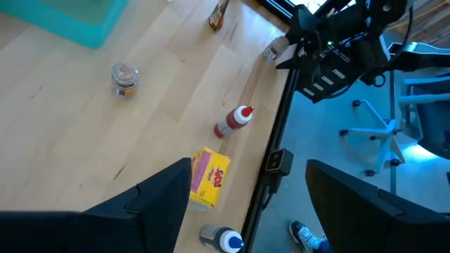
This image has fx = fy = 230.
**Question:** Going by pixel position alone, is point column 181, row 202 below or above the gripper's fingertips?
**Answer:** In the photo, point column 181, row 202 is below the gripper's fingertips.

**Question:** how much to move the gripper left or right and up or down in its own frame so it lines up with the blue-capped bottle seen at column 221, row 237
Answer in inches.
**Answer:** You'd move 0.7 inches left and 7.4 inches down.

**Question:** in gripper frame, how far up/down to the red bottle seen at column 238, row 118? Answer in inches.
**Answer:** Shift 2.2 inches down.

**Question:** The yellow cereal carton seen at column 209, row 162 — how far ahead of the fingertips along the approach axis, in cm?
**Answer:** 16.2 centimetres ahead.

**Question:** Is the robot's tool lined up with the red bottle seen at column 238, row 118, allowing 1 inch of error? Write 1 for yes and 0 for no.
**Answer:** 0

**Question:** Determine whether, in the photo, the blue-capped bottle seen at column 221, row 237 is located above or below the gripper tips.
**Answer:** The blue-capped bottle seen at column 221, row 237 appears below the gripper tips in the photo.

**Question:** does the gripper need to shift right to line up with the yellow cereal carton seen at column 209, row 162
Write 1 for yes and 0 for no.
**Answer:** 0

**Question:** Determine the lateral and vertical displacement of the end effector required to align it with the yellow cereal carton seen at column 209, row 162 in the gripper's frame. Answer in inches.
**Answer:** Go 1.3 inches left and 3.3 inches down.

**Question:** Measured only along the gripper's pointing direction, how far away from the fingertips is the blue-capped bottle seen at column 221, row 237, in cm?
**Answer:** 14.1 centimetres more.

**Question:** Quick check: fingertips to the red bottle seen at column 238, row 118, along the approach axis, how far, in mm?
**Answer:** It's 261 millimetres.

